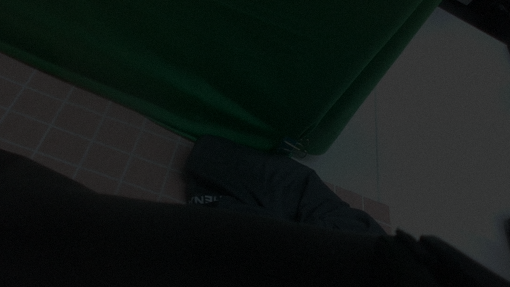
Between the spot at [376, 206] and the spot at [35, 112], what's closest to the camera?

The spot at [35, 112].

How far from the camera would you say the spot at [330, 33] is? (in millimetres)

Estimated at 437 millimeters.

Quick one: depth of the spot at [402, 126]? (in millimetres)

Roughly 748 millimeters from the viewpoint.

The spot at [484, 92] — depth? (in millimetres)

About 936 millimeters from the camera.

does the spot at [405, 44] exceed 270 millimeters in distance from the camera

yes

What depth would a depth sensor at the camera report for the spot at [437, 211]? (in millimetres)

Its depth is about 659 millimeters.

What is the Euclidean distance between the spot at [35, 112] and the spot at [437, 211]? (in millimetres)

About 578 millimeters, straight-line.

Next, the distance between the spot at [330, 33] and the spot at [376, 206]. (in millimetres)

The distance is about 286 millimeters.

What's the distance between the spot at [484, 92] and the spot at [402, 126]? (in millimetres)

Just about 316 millimeters.

